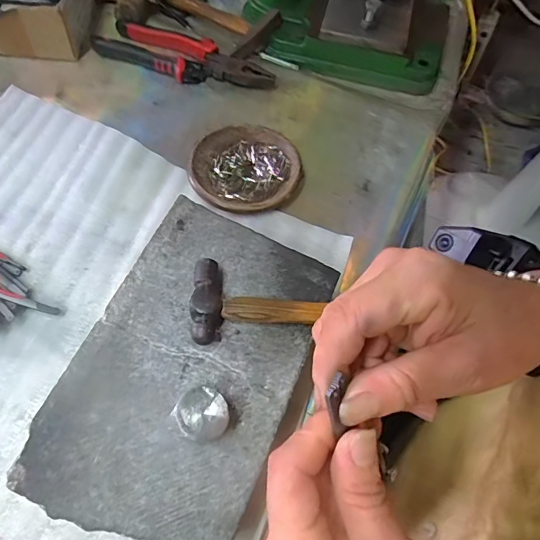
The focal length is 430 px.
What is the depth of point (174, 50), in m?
0.513
